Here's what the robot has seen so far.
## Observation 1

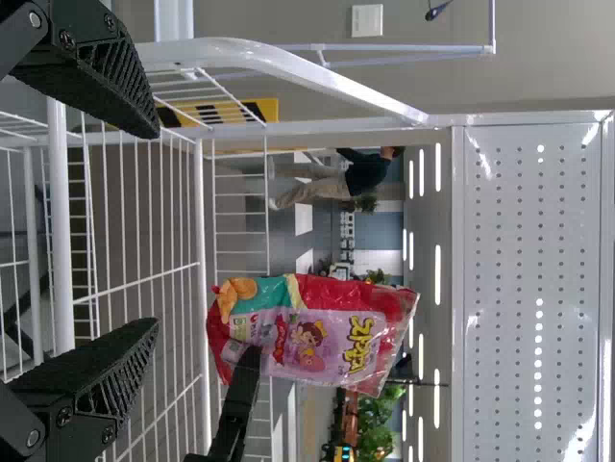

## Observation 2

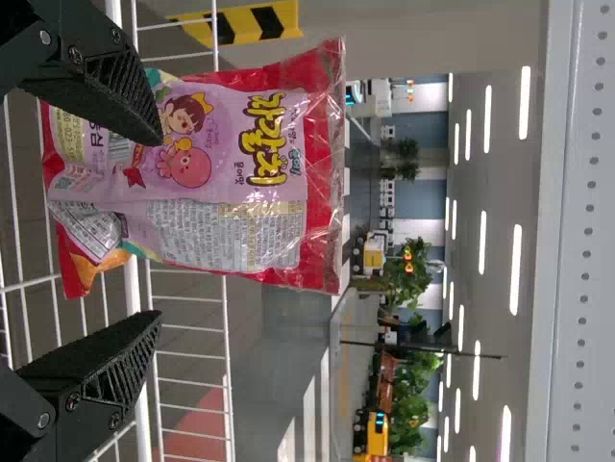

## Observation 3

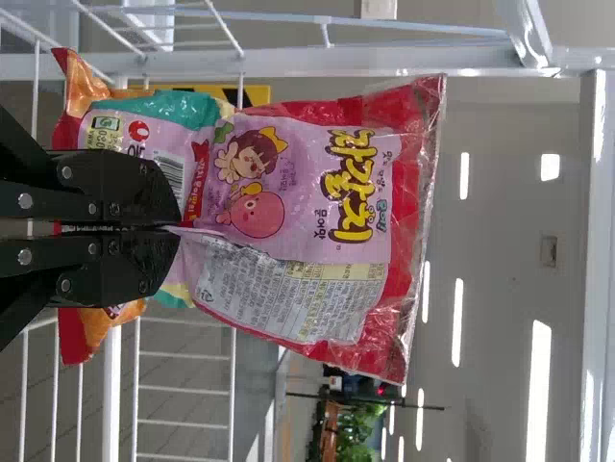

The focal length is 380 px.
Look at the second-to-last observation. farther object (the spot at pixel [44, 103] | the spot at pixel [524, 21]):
spot at pixel [524, 21]
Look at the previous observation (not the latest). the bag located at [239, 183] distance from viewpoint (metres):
0.242
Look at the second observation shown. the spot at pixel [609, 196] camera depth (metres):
0.253
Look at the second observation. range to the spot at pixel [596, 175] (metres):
0.254
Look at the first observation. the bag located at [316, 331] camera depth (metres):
0.390
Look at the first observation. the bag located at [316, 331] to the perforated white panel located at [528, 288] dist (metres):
0.284
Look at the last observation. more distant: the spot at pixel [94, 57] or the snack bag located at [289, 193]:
spot at pixel [94, 57]
